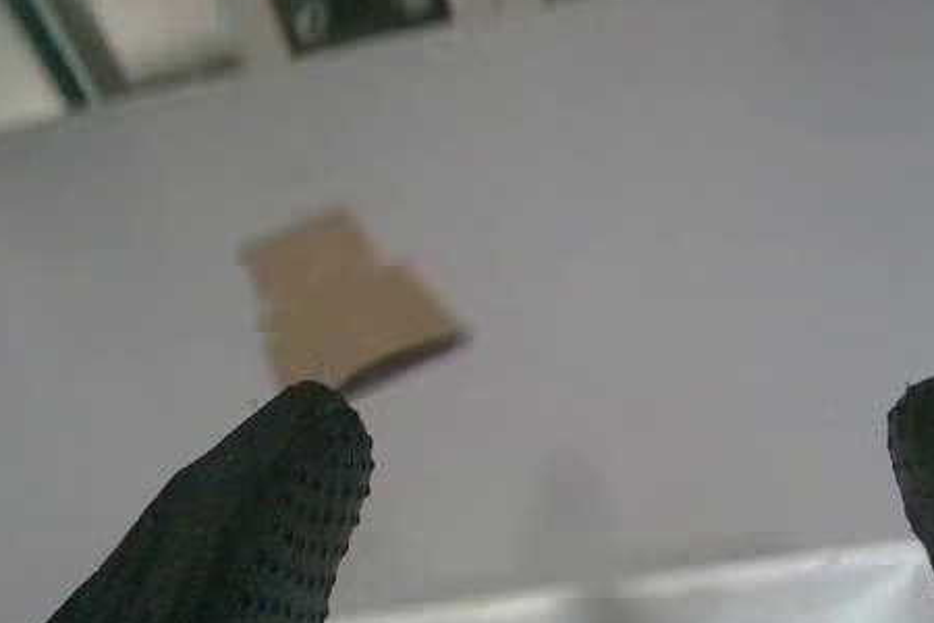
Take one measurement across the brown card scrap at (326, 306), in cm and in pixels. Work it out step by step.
Actual span: about 6.3 cm
Edge pixels: (262, 331), (411, 274)
Apparent span = sqrt((411 - 262)^2 + (331 - 274)^2) = 160 px
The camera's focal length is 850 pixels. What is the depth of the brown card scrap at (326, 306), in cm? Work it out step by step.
Depth = focal length * actual span / apparent span = 850 * 6.3 / 160 = 33.5 cm
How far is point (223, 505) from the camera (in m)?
0.074
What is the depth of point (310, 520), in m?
0.083
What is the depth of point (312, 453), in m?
0.085
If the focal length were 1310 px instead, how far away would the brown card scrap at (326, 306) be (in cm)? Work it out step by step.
Depth = focal length * actual span / apparent span = 1310 * 6.3 / 160 = 51.6 cm
